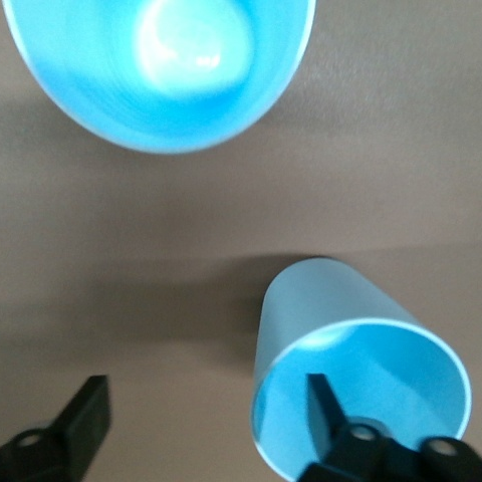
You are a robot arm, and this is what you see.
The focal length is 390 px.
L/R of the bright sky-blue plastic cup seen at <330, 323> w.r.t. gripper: right
